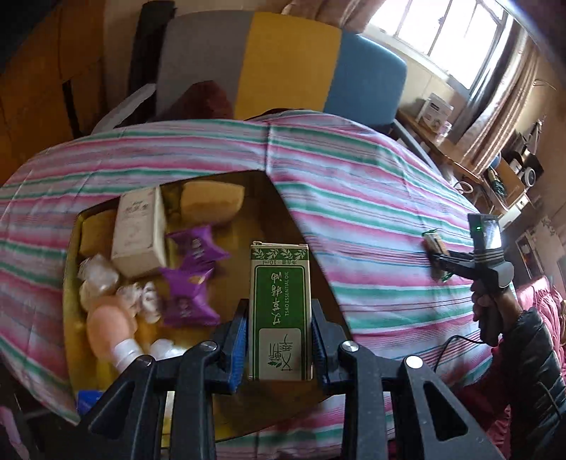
* **grip width for the yellow block (m):** 0.05
* **spatial distance the pinkish bottle at [107, 325] to the counter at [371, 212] (m):** 0.43
* **the counter/the pinkish bottle farther from lens:** counter
* **farther from lens, the cream carton or the green-and-white essential-oil box:** cream carton
